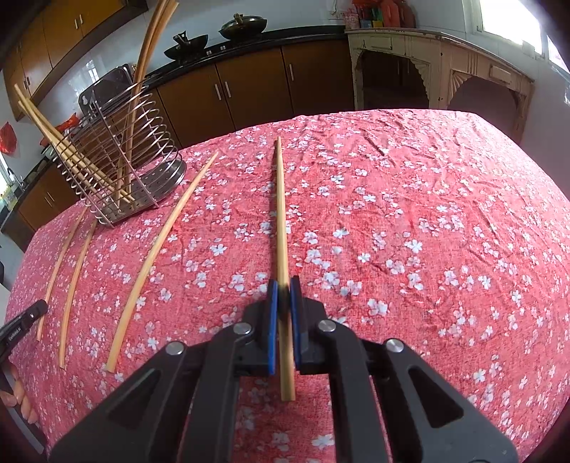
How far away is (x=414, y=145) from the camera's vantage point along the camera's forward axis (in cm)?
21.7

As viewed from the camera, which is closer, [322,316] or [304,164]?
[322,316]

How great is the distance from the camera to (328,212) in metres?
0.168

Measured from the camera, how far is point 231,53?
87.8 centimetres

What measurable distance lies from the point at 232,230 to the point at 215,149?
16.4cm

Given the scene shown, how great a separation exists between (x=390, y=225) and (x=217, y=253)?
130 millimetres

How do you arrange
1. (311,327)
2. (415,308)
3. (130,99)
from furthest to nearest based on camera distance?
(130,99) → (415,308) → (311,327)

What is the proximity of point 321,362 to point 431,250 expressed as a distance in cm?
11.5

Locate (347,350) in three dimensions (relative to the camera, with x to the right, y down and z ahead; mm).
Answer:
(21, 39, 63)

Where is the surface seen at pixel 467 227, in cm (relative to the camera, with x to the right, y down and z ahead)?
(14.9, -0.4, 13.1)

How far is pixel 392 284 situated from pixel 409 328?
0.099 feet

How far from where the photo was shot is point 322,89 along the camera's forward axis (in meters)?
1.122

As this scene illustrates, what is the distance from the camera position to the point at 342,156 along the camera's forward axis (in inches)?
8.51

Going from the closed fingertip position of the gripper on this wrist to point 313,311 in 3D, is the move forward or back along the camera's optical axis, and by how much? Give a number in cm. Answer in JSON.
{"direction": "back", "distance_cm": 3.9}

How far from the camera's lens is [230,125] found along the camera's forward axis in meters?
1.220

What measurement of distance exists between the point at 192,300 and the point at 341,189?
0.147 meters

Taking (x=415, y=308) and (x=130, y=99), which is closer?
(x=415, y=308)

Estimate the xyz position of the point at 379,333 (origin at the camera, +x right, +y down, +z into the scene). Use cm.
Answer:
(5.2, 5.5, 10.2)

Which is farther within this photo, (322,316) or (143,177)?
(143,177)

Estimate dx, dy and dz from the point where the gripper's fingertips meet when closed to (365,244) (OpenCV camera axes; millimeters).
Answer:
(54, -28, 12)

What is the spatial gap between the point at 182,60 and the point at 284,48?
0.692m

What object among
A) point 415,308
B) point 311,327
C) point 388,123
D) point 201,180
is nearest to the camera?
point 311,327

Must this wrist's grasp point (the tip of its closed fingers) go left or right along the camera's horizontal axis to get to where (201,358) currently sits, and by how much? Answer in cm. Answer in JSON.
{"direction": "left", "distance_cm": 3.0}

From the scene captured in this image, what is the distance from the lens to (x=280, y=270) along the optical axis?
13.3cm

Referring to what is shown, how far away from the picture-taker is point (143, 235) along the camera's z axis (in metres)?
0.190

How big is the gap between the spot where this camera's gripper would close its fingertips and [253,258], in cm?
3.5

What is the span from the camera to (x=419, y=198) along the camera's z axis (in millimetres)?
161
